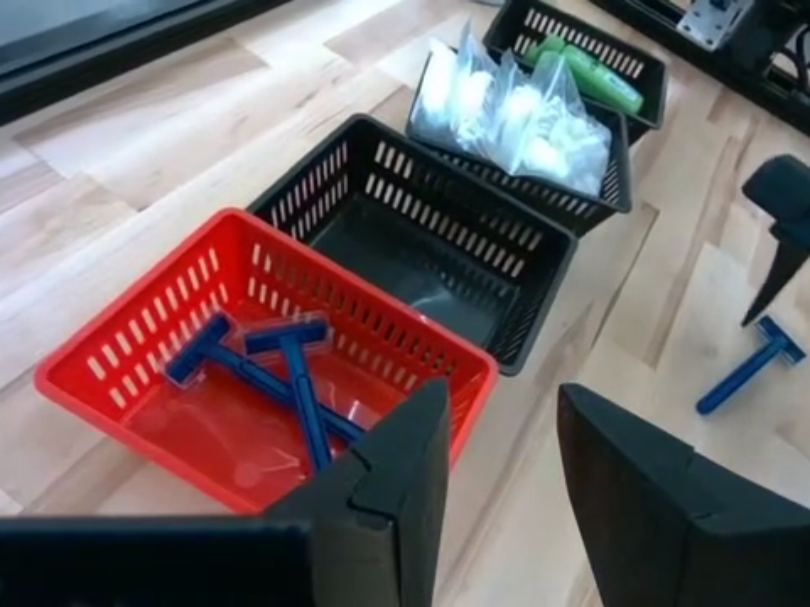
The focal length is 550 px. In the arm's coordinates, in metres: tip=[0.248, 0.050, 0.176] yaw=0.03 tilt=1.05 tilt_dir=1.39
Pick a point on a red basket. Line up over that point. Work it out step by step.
Red basket: pixel (208, 429)
Spot straight below the gripper: (351, 583)
Gap right in the image ~ -0.075 m
Gap up in the image ~ 0.062 m
Image right, in the arm's axes = (cos(yaw), sin(yaw)) = (cos(0.03), sin(0.03)) = (1.000, 0.030)
Image up, in the arm's axes = (-sin(yaw), cos(yaw)) = (-0.030, 1.000)
Move = gap right * image right + gap up * image up = -0.075 * (1.000, 0.030) + 0.062 * (-0.030, 1.000) = (-0.077, 0.060) m
Goal = tip + move = (0.248, 0.050) + (-0.077, 0.060) = (0.171, 0.110) m
Length of the move = sqrt((-0.077)**2 + 0.060**2) = 0.098 m
Lined up before the move (within 0.02 m)? 0.098 >= 0.02, so no
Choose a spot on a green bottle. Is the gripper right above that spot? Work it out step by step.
Green bottle: pixel (598, 81)
Spot straight below the gripper: (351, 583)
Gap right in the image ~ 0.150 m
Gap up in the image ~ 0.375 m
Image right, in the arm's axes = (cos(yaw), sin(yaw)) = (cos(0.03), sin(0.03)) = (1.000, 0.030)
Image up, in the arm's axes = (-sin(yaw), cos(yaw)) = (-0.030, 1.000)
Move = gap right * image right + gap up * image up = 0.150 * (1.000, 0.030) + 0.375 * (-0.030, 1.000) = (0.139, 0.380) m
Goal = tip + move = (0.248, 0.050) + (0.139, 0.380) = (0.387, 0.430) m
Length of the move = sqrt(0.139**2 + 0.380**2) = 0.405 m
Lined up (within 0.02 m)? 0.405 >= 0.02, so no
